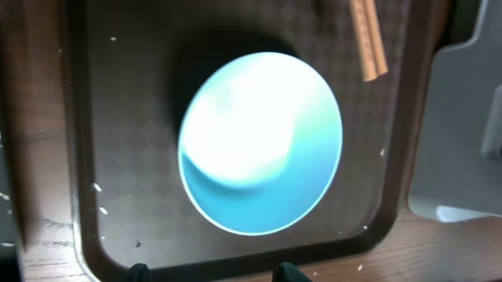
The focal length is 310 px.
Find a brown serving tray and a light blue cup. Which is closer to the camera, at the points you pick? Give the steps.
Brown serving tray: pixel (147, 47), depth ≈ 20.6 cm
Light blue cup: pixel (257, 206), depth ≈ 23.8 cm
Depths: 20.6 < 23.8
Answer: brown serving tray
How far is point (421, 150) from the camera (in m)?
0.314
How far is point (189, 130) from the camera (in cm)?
22.2
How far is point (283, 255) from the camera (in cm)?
28.1
